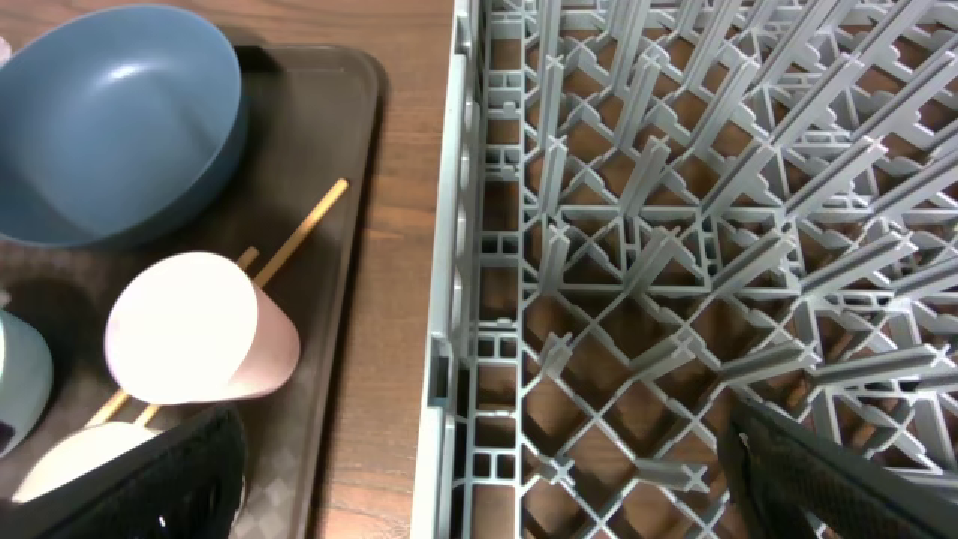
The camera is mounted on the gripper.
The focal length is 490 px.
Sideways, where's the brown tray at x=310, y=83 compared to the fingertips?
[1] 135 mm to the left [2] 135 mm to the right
[1] 135 mm to the left
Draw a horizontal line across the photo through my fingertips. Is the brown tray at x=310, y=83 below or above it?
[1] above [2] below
[1] above
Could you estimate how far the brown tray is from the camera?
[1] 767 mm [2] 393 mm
[2] 393 mm
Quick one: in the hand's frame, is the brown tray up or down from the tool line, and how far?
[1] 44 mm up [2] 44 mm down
[1] 44 mm up
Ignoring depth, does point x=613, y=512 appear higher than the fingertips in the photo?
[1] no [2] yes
[1] no
